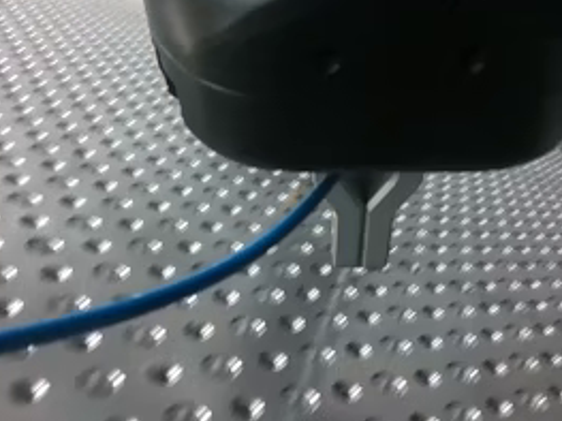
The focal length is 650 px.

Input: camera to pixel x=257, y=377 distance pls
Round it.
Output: Approximately 15 cm.
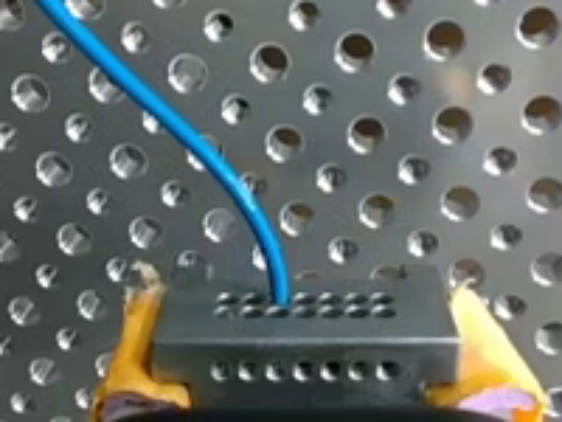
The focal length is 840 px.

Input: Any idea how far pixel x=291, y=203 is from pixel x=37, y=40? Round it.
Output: Approximately 7 cm.
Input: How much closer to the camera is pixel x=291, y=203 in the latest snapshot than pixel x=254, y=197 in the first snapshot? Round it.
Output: 5 cm.
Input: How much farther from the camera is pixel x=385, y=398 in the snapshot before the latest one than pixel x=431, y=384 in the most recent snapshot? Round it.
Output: 4 cm.
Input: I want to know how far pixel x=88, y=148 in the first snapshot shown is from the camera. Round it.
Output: Approximately 26 cm.
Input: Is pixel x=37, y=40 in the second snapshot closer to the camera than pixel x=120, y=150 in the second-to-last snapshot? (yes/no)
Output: Yes.
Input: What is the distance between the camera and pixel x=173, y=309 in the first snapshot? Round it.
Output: Approximately 17 cm.
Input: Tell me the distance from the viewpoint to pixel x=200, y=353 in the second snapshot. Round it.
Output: Approximately 12 cm.
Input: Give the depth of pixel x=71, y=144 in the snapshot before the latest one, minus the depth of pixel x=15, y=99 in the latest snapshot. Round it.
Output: 5 cm.
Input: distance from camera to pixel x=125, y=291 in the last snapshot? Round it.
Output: Approximately 23 cm.
